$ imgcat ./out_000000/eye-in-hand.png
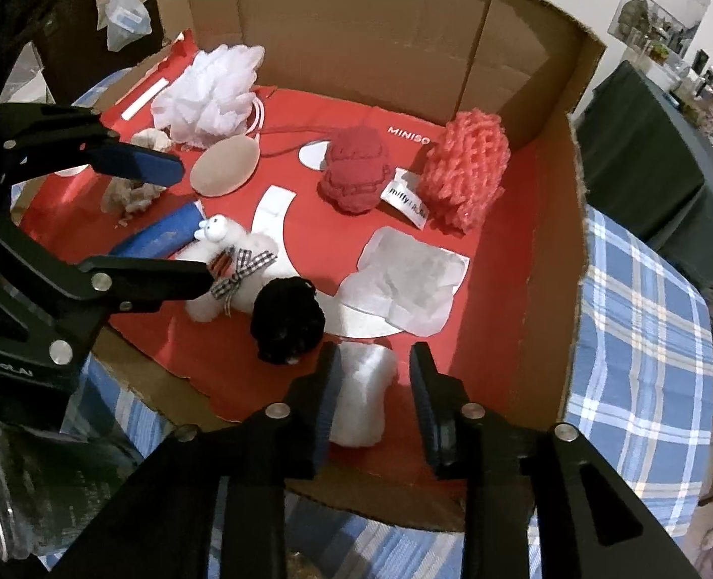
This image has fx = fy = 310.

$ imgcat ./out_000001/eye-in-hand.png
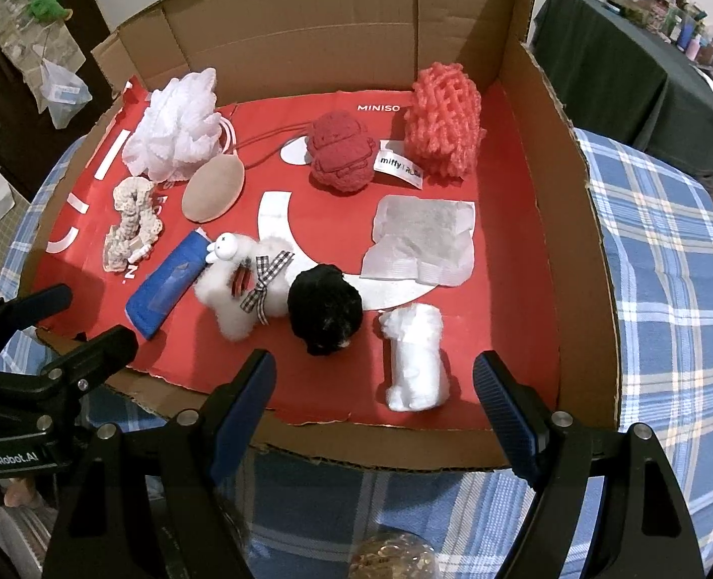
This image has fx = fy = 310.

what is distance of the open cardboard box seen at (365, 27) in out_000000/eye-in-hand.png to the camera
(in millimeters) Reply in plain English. In camera coordinates, the open cardboard box seen at (365, 27) in out_000000/eye-in-hand.png has a depth of 173 mm.
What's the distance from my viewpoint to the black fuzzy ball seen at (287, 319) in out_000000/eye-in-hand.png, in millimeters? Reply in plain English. The distance from the camera to the black fuzzy ball seen at (287, 319) in out_000000/eye-in-hand.png is 131 mm.
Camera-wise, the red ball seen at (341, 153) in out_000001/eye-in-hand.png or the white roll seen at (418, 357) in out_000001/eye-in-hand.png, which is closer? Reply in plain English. Looking at the red ball seen at (341, 153) in out_000001/eye-in-hand.png and the white roll seen at (418, 357) in out_000001/eye-in-hand.png, what sits nearer the lens is the white roll.
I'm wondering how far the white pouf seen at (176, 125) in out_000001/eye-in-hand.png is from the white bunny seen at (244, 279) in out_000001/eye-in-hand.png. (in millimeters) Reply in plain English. In the real scene, the white bunny seen at (244, 279) in out_000001/eye-in-hand.png and the white pouf seen at (176, 125) in out_000001/eye-in-hand.png are separated by 126 mm, point to point.
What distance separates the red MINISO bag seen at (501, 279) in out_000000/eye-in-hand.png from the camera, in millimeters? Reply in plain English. The distance between the lens and the red MINISO bag seen at (501, 279) in out_000000/eye-in-hand.png is 163 mm.
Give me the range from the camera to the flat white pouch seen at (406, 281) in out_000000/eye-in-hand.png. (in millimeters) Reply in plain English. The distance between the lens and the flat white pouch seen at (406, 281) in out_000000/eye-in-hand.png is 160 mm.
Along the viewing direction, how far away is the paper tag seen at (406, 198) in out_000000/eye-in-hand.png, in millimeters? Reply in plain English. By my estimate, the paper tag seen at (406, 198) in out_000000/eye-in-hand.png is 180 mm from the camera.
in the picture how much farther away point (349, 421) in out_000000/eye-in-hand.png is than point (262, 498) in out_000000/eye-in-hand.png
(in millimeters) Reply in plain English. Depth-wise, point (349, 421) in out_000000/eye-in-hand.png exceeds point (262, 498) in out_000000/eye-in-hand.png by 72 mm.
